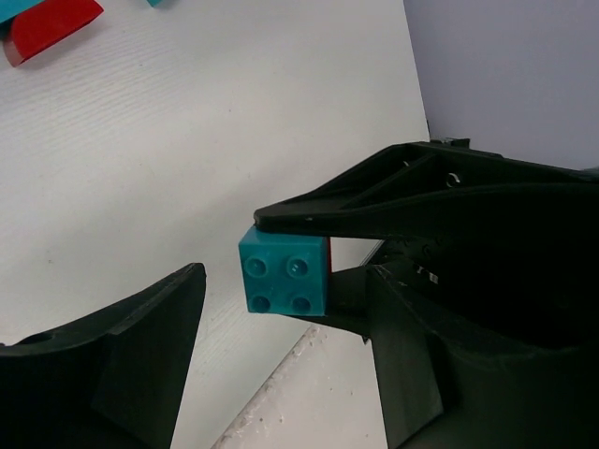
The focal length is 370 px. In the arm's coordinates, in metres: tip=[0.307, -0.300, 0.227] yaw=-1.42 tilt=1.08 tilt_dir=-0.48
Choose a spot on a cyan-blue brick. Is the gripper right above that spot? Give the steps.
Cyan-blue brick: at (285, 267)
Where the gripper would land: (282, 271)
Gap right in the image: about -0.007 m
Gap up in the image: about 0.004 m
Image right, in the arm's axes = (cos(yaw), sin(yaw)) = (cos(-1.42), sin(-1.42)) = (0.150, -0.989)
Image up, in the arm's axes = (-sin(yaw), cos(yaw)) = (0.989, 0.150)
Move = gap right * image right + gap up * image up = -0.007 * (0.150, -0.989) + 0.004 * (0.989, 0.150) = (0.003, 0.008) m
Goal = tip + move = (0.307, -0.300) + (0.003, 0.008) = (0.310, -0.292) m
Length of the move = sqrt(0.003^2 + 0.008^2) = 0.009 m
Lined up (within 0.02 m)? 0.009 < 0.02, so yes
